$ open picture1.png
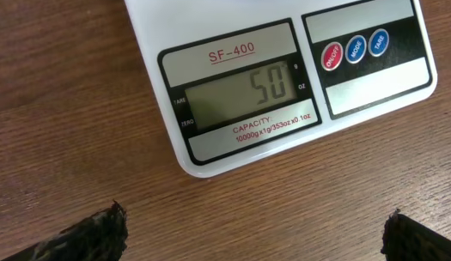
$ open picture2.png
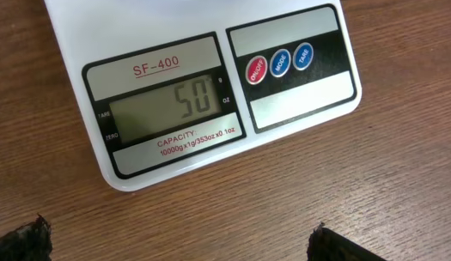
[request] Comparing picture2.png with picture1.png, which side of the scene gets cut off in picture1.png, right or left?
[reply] Right
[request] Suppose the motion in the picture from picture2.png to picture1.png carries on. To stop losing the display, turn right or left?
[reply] Right
